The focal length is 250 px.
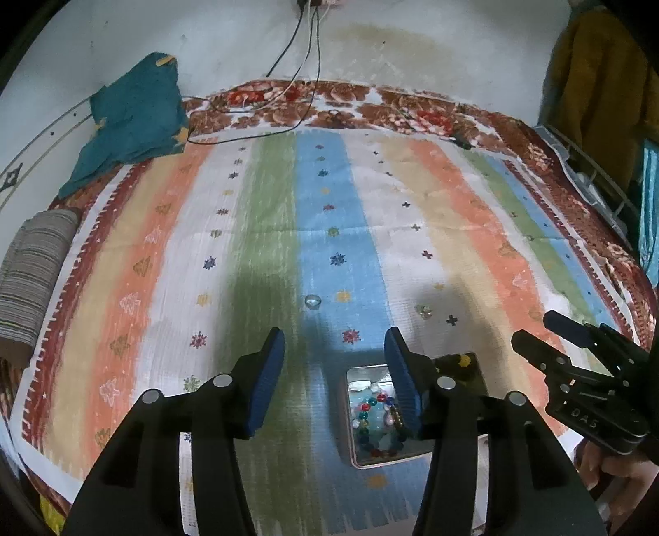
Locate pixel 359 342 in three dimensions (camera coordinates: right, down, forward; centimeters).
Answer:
(3.1, 8.5, 29.4)

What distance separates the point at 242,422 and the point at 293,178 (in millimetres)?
480

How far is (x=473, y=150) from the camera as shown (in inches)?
27.31

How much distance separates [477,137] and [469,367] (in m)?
0.899

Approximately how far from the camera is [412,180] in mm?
514

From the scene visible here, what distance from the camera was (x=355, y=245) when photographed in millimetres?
384

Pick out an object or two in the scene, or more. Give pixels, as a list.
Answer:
- small ring (313,301)
- multicoloured bead bracelet (372,417)

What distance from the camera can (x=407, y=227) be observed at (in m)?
0.415

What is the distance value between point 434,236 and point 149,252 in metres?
0.485

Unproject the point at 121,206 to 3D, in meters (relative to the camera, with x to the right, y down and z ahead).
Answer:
(-0.475, -0.146, 0.404)

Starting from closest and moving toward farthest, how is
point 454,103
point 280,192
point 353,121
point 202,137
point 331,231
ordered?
1. point 331,231
2. point 280,192
3. point 202,137
4. point 353,121
5. point 454,103

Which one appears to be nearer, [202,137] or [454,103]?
[202,137]

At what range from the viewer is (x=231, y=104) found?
0.692 meters

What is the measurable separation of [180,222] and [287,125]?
0.449 meters

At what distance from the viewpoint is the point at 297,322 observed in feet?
0.985

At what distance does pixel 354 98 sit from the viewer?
75.5 centimetres

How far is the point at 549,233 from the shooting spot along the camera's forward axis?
489 mm

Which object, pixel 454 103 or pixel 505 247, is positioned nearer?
pixel 505 247
